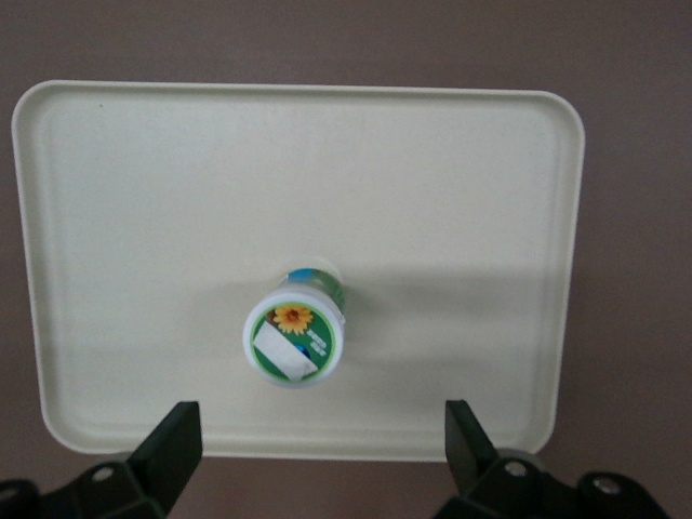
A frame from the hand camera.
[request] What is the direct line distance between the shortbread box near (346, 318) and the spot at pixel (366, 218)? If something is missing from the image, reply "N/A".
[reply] N/A
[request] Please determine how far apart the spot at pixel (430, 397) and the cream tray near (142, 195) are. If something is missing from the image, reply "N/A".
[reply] 259 millimeters
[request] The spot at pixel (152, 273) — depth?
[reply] 303 millimeters
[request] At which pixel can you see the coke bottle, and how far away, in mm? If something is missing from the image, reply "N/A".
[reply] N/A
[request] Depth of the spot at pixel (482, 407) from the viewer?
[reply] 318 millimeters
